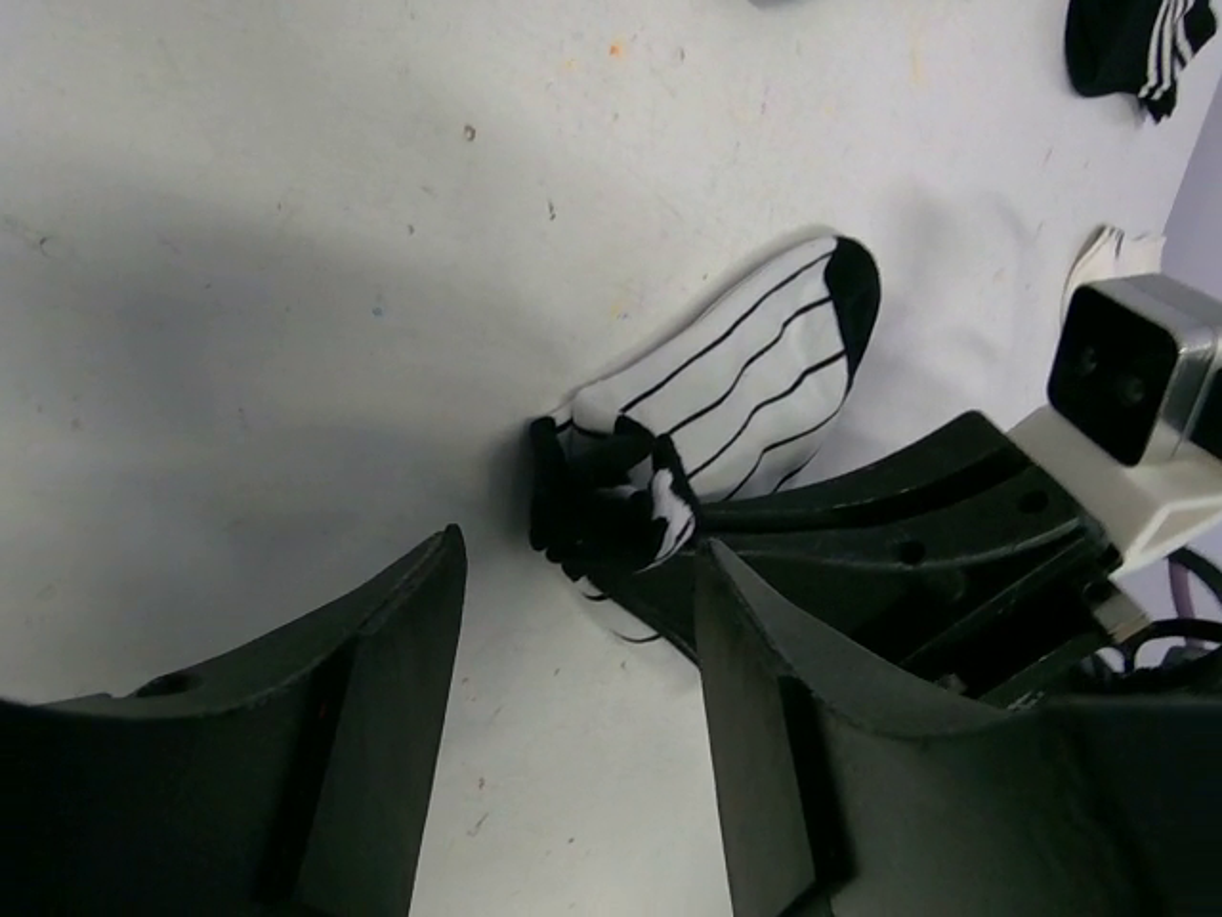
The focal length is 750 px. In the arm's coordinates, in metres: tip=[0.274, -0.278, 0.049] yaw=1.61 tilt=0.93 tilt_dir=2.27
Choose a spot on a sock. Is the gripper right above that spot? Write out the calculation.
Sock: at (718, 419)
Spot straight below the gripper: (464, 497)
Offset right in the image ≈ 0.087 m
Offset up in the image ≈ 0.002 m
Image right, in the arm's axes = (cos(yaw), sin(yaw)) = (cos(1.61), sin(1.61)) = (-0.039, 0.999)
Image up, in the arm's axes = (-sin(yaw), cos(yaw)) = (-0.999, -0.039)
Move = offset right × image right + offset up × image up = 0.087 × (-0.039, 0.999) + 0.002 × (-0.999, -0.039) = (-0.005, 0.087) m
New position = tip + move = (0.274, -0.278) + (-0.005, 0.087) = (0.269, -0.191) m
Length of the move = √((-0.005)² + 0.087²) = 0.087 m
Lined up (within 0.02 m)? 0.087 ≥ 0.02, so no
